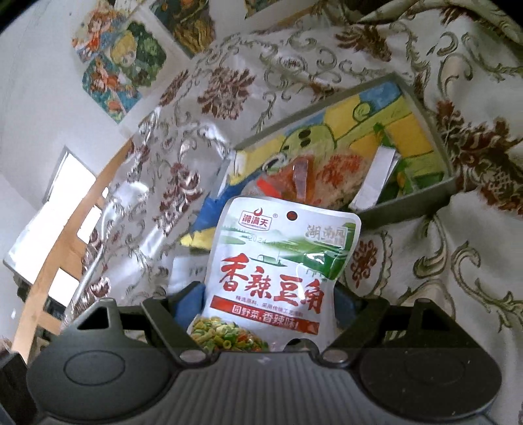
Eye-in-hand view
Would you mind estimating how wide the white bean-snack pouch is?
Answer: 7 cm
